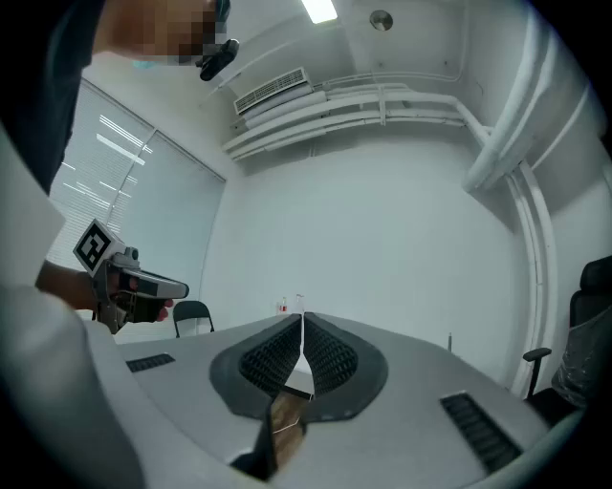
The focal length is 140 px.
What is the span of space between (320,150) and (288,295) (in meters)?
1.76

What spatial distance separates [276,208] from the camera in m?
1.66

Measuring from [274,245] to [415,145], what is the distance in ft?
6.46

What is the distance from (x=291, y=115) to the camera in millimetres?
1265

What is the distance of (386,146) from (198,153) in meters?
2.22

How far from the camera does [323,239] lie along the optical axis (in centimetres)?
134.3

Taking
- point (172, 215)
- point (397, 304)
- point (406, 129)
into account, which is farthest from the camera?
point (406, 129)

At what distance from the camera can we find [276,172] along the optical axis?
1844 millimetres

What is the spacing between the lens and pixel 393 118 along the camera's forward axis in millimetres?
1101

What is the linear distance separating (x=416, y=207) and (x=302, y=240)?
1.11 meters

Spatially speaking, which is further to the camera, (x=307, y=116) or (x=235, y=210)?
(x=235, y=210)

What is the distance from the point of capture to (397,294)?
99.2 centimetres

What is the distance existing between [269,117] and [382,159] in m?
1.36

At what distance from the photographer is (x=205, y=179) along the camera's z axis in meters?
1.48

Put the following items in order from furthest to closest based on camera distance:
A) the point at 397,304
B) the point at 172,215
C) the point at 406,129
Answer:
the point at 406,129, the point at 172,215, the point at 397,304

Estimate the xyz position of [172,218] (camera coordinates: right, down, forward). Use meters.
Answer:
(-1.357, -0.240, 1.152)

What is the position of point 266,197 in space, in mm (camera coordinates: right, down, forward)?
(-509, -574, 1776)

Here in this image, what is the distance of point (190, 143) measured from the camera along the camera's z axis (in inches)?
48.10

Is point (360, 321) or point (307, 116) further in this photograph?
point (307, 116)

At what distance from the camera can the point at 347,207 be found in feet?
4.39

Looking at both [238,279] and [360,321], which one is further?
[238,279]

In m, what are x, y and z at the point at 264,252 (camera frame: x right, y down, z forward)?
(-0.457, 0.119, 1.548)

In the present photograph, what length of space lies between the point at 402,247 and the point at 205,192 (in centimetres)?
216.2
